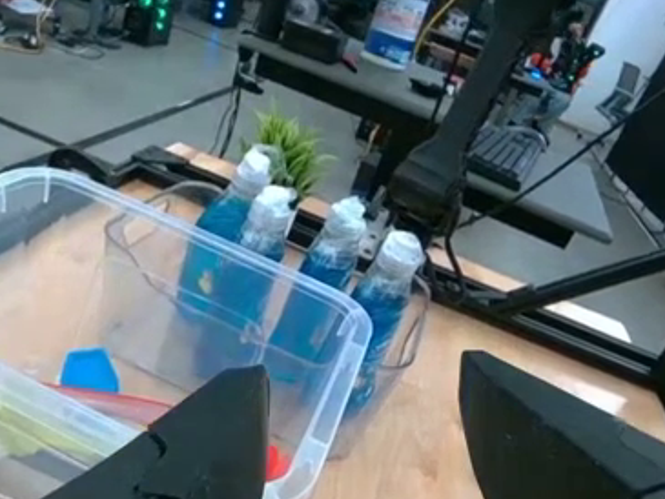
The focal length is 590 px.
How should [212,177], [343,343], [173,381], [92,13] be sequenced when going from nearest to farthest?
[343,343] → [173,381] → [212,177] → [92,13]

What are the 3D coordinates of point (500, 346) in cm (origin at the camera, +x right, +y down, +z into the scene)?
(20.1, 11.8, 71.7)

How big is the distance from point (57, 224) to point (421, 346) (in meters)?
0.403

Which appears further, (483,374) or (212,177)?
(212,177)

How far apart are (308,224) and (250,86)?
579 mm

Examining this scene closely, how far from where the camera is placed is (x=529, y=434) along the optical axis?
0.078 meters

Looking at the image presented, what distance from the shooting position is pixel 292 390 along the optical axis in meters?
0.439

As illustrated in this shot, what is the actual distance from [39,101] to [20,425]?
141.97 inches

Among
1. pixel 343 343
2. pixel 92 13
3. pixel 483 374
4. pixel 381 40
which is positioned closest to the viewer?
pixel 483 374

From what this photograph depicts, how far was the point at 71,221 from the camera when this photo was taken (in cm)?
41.6

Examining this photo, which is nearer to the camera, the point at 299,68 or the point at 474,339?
the point at 474,339

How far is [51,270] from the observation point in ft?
1.428

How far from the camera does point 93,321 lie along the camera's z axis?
0.468 metres

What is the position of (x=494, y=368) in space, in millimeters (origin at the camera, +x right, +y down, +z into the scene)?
(26, 19, 96)

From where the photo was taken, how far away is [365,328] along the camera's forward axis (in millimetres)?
364

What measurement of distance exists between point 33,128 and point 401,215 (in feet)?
9.330

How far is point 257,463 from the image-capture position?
9.1 centimetres

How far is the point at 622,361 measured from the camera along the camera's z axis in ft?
2.488

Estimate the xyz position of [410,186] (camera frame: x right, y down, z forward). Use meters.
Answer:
(0.094, -0.076, 0.726)

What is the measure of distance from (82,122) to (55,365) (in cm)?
318.7

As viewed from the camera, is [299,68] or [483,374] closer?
[483,374]

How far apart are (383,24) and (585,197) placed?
0.600 m

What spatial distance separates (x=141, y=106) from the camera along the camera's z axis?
3.867 m
